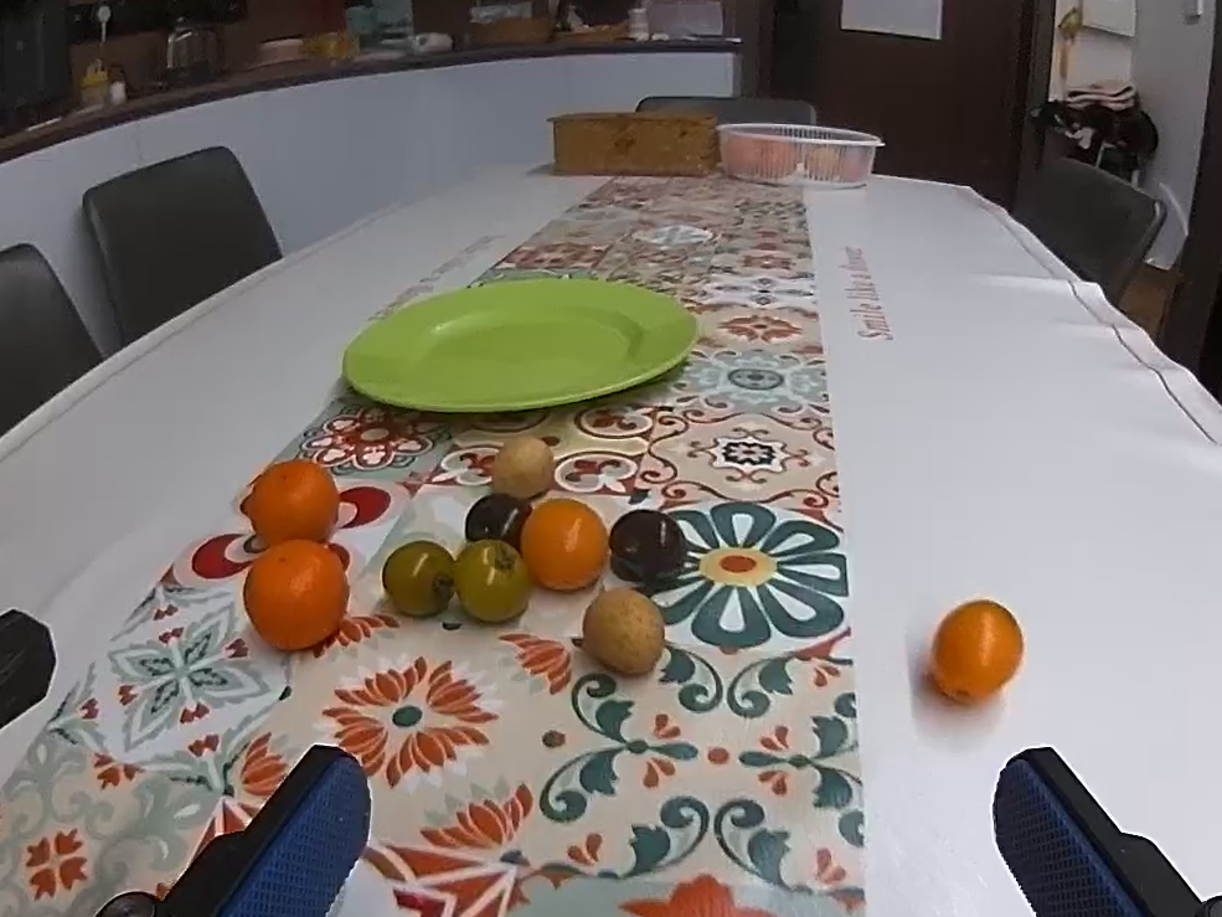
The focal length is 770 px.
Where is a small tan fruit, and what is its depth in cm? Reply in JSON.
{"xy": [619, 630], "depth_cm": 24.0}
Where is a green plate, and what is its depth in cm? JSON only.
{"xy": [509, 344], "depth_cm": 48.2}
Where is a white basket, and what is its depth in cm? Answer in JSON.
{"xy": [778, 154], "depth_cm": 105.3}
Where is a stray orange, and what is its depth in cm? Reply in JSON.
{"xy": [978, 642], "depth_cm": 22.8}
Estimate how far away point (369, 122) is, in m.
1.624
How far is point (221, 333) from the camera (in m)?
0.555
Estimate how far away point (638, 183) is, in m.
1.051
